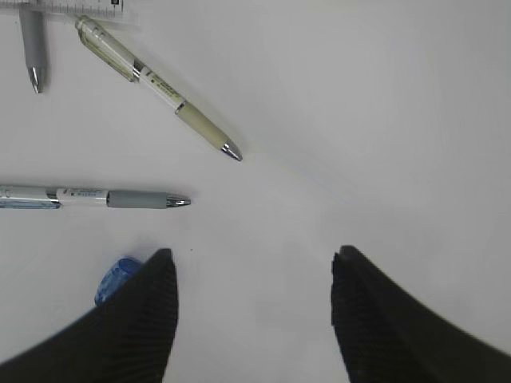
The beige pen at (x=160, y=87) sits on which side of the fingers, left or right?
left

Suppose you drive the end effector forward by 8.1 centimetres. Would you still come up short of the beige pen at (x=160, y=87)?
Yes

